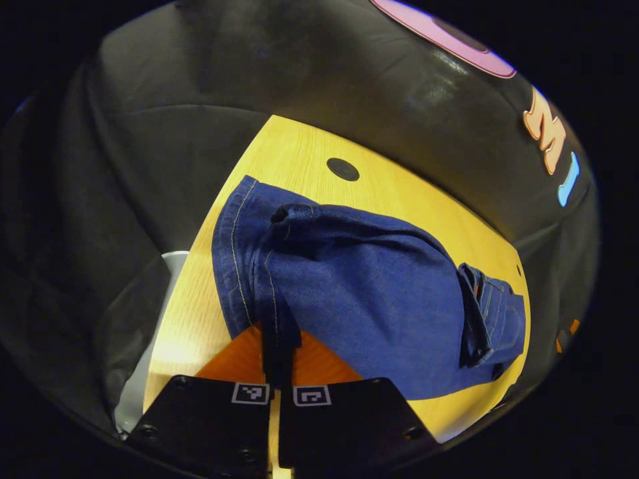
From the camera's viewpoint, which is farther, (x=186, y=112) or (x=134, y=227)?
(x=134, y=227)

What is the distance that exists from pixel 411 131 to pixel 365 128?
8.7 cm

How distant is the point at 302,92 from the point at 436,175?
13.21 inches

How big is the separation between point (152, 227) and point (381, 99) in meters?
0.62

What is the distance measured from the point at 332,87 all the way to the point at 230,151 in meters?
0.24

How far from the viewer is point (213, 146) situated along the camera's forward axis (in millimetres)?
340

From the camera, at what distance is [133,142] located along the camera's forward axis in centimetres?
24.1

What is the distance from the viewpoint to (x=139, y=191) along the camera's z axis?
1.091ft

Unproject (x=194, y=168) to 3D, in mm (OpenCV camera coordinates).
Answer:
(-255, -172, 365)

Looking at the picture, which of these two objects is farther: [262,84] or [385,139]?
[385,139]

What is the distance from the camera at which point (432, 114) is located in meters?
0.28

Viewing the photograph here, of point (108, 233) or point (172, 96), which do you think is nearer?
point (172, 96)

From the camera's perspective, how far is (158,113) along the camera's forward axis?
22.4 cm

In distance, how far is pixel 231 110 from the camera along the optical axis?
285mm

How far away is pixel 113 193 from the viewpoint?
0.886 feet

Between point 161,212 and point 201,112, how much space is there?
1.002ft

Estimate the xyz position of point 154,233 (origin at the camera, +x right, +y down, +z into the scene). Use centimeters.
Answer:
(-45.2, -2.1, 45.9)

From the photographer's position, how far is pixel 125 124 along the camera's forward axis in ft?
0.66

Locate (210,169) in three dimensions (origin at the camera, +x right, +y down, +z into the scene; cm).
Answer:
(-22.4, -17.1, 38.6)

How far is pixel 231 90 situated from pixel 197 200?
1.013 ft

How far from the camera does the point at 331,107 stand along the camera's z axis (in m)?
0.30
